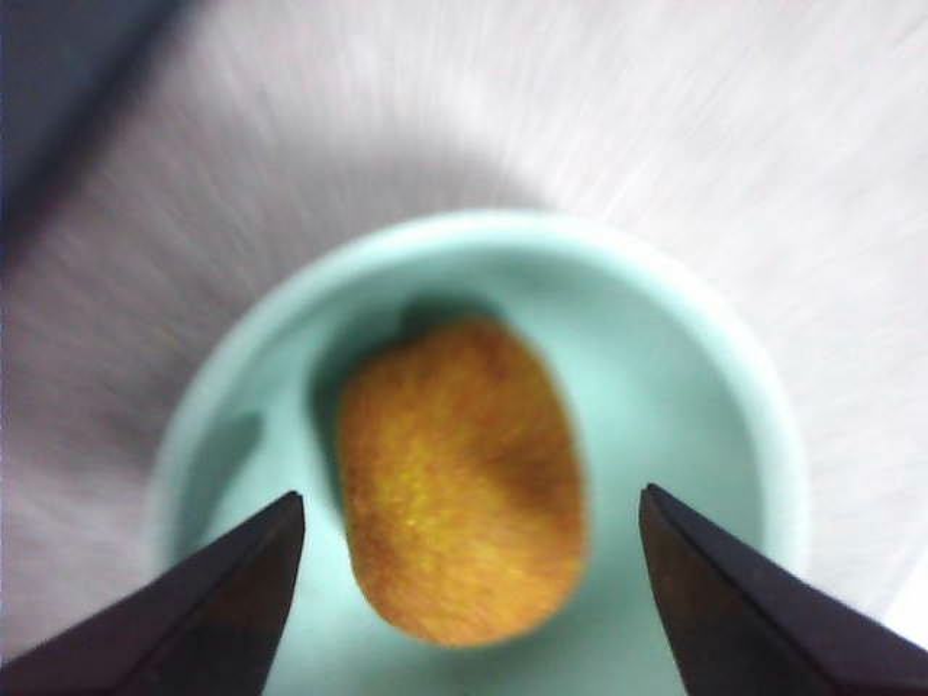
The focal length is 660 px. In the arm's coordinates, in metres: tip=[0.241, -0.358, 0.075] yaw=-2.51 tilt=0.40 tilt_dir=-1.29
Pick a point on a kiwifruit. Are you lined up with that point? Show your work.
Kiwifruit: pixel (461, 483)
Spot straight below the gripper: (475, 500)
Offset right in the image ≈ -0.003 m
Offset up in the image ≈ 0.003 m
Image right, in the arm's axes = (cos(yaw), sin(yaw)) = (cos(-2.51), sin(-2.51)) = (-0.807, -0.590)
Image up, in the arm's axes = (-sin(yaw), cos(yaw)) = (0.590, -0.807)
Move = offset right · image right + offset up · image up = -0.003 · (-0.807, -0.590) + 0.003 · (0.590, -0.807) = (0.004, -0.001) m
Target = tip + move = (0.241, -0.358) + (0.004, -0.001) = (0.245, -0.359) m
Distance to move = √(0.004² + (-0.001)²) = 0.004 m
Lined up (within 0.02 m)? 0.004 < 0.02, so yes
